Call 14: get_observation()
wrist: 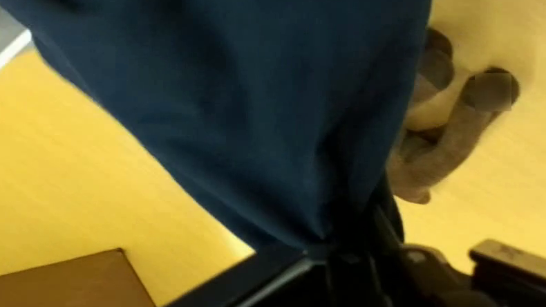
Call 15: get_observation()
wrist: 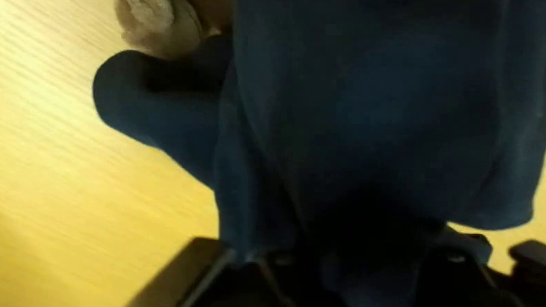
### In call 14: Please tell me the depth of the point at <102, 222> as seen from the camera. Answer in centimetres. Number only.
61.8

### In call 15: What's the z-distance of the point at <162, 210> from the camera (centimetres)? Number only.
38.3

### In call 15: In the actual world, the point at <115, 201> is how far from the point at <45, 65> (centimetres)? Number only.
11.3

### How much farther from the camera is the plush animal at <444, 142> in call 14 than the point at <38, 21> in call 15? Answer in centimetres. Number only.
10.4

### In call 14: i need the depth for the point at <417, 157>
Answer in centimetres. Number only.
40.9

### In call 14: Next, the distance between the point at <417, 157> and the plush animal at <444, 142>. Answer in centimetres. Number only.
2.3

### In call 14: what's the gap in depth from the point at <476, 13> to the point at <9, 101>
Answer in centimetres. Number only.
19.2

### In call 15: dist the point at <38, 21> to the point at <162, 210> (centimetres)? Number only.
15.6

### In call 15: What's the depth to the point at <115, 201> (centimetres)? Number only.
37.7

